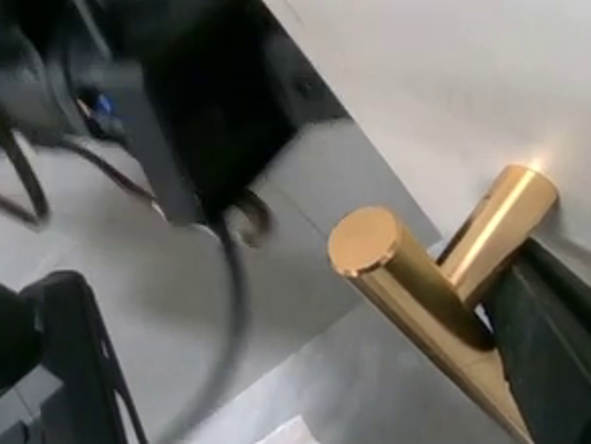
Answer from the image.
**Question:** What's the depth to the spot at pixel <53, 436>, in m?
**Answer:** 0.463m

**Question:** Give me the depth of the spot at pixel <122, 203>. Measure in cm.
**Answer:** 69.9cm

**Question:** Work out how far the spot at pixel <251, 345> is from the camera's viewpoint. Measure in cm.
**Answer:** 92.6cm

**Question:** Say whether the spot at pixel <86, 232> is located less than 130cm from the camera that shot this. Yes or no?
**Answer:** yes

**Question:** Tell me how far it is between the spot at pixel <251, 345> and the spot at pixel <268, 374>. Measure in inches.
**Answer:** 3.1in

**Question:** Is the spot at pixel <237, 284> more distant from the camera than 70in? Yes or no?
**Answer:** no

